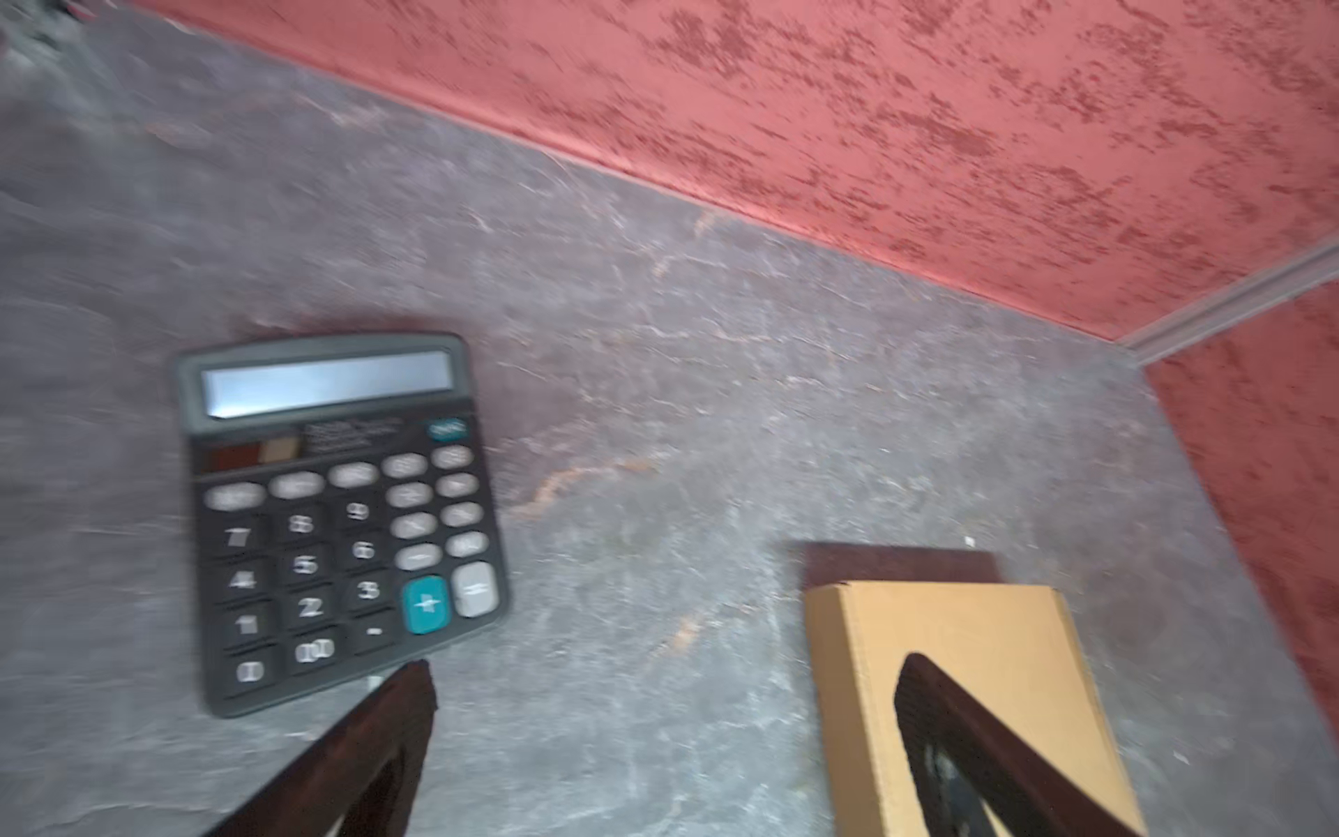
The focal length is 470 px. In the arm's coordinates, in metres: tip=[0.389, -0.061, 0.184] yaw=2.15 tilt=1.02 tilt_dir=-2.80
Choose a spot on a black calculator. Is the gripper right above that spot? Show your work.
Black calculator: at (333, 522)
Going straight down, the gripper lands at: (533, 694)
Offset right in the picture: about -0.102 m
Offset up in the picture: about 0.064 m
Picture right, in the arm's axes = (cos(yaw), sin(yaw)) = (cos(2.15), sin(2.15)) = (-0.547, 0.837)
Picture up, in the arm's axes = (-sin(yaw), cos(yaw)) = (-0.837, -0.547)
Move = offset right * picture right + offset up * picture up = -0.102 * (-0.547, 0.837) + 0.064 * (-0.837, -0.547) = (0.002, -0.120) m
Goal = tip + move = (0.389, -0.061) + (0.002, -0.120) = (0.391, -0.181) m
Length of the move = sqrt(0.002^2 + (-0.120)^2) = 0.120 m
Lined up (within 0.02 m)? 0.120 >= 0.02, so no
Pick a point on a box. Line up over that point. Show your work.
Box: at (963, 653)
Going straight down, the gripper lands at: (533, 694)
Offset right in the picture: about 0.256 m
Offset up in the picture: about 0.020 m
Picture right, in the arm's axes = (cos(yaw), sin(yaw)) = (cos(2.15), sin(2.15)) = (-0.547, 0.837)
Picture up, in the arm's axes = (-sin(yaw), cos(yaw)) = (-0.837, -0.547)
Move = offset right * picture right + offset up * picture up = 0.256 * (-0.547, 0.837) + 0.020 * (-0.837, -0.547) = (-0.157, 0.203) m
Goal = tip + move = (0.389, -0.061) + (-0.157, 0.203) = (0.232, 0.142) m
Length of the move = sqrt((-0.157)^2 + 0.203^2) = 0.257 m
Lined up already (within 0.02 m)? 0.257 >= 0.02, so no
